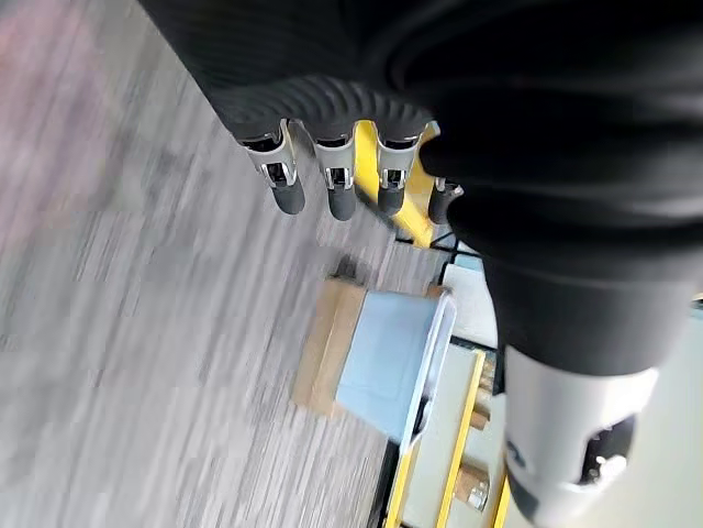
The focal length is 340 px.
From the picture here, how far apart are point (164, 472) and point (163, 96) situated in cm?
69.4

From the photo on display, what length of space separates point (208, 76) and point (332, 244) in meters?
0.970

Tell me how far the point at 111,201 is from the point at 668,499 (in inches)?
102.97

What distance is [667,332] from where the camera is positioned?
0.068m

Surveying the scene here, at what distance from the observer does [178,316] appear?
64.6 centimetres

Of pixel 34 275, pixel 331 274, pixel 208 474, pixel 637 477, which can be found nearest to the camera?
pixel 34 275

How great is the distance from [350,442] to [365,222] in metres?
1.003

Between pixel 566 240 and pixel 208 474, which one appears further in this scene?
pixel 208 474

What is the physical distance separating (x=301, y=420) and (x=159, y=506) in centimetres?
48.1

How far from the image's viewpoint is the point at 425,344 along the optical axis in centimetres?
93.3

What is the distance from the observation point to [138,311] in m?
0.578

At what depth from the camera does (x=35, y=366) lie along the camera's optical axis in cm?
47.0

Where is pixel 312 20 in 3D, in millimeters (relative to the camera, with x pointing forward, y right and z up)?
(65, -9, 49)

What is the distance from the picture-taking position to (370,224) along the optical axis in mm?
1234

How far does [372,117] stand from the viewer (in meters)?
0.107

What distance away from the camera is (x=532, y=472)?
0.311 feet

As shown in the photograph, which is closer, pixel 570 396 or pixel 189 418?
pixel 570 396

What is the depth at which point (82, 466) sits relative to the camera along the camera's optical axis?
55.3cm

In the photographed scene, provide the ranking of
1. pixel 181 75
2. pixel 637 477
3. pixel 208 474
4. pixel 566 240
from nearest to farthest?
pixel 566 240 < pixel 181 75 < pixel 208 474 < pixel 637 477

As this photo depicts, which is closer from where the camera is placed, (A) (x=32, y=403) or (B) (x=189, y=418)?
(A) (x=32, y=403)

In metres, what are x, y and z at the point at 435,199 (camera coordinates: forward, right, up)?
(0.166, 0.037, 0.041)

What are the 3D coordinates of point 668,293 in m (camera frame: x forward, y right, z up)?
(0.060, 0.054, -0.002)

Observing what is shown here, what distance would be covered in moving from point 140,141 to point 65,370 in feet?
1.158
